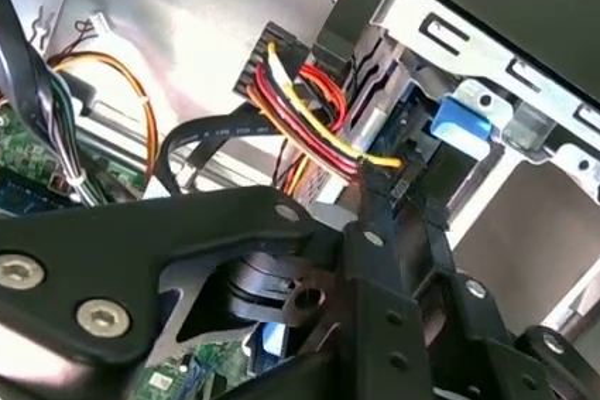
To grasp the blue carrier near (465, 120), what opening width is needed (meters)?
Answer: 0.016 meters
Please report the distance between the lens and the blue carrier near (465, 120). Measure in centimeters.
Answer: 15.5 centimeters
